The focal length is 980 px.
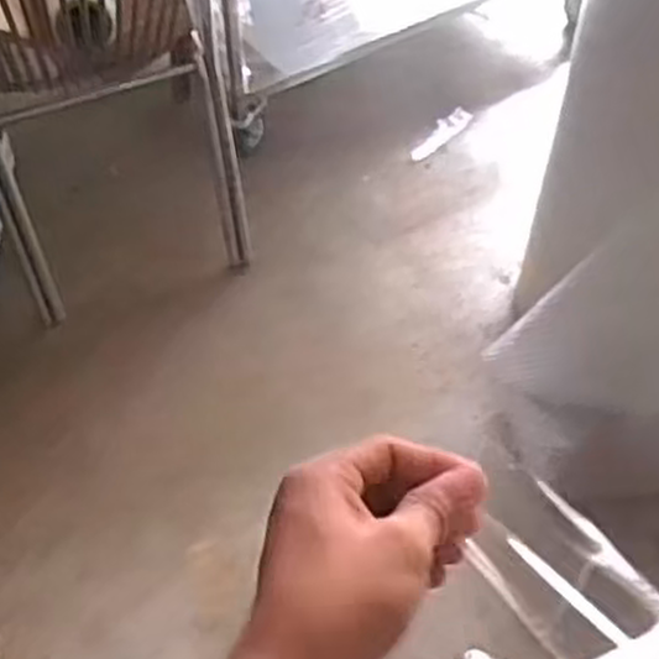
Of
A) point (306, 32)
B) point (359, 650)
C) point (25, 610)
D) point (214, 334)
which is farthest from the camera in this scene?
point (306, 32)

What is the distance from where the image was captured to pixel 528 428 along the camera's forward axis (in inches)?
69.11

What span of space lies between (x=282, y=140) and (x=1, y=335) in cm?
74.4

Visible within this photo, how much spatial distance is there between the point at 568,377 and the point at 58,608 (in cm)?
94.5

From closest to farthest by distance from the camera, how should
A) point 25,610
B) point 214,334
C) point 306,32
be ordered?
point 25,610
point 214,334
point 306,32

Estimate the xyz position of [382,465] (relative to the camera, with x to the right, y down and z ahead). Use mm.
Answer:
(23, 59, 420)

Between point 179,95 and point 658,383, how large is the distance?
1385 mm

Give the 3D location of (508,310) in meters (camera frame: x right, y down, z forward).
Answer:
(0.350, -0.035, 1.955)

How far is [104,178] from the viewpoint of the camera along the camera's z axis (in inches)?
95.69

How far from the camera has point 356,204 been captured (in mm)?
2231

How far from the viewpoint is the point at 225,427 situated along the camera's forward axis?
1.79 metres

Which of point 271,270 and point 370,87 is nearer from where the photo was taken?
point 271,270

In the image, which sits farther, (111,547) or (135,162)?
(135,162)

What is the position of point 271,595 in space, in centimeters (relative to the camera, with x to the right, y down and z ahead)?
(-2.2, 10.0, 36.1)

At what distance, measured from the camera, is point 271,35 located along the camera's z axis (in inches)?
103.48

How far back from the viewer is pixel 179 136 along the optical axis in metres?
2.50

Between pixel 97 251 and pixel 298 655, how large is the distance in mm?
2237

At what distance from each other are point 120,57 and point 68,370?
595mm

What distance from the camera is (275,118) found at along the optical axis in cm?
219.9

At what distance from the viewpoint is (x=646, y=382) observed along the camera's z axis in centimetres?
166.1

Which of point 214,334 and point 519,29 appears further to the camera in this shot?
point 519,29

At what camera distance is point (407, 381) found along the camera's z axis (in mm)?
1904

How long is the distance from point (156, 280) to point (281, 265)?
27.22 inches
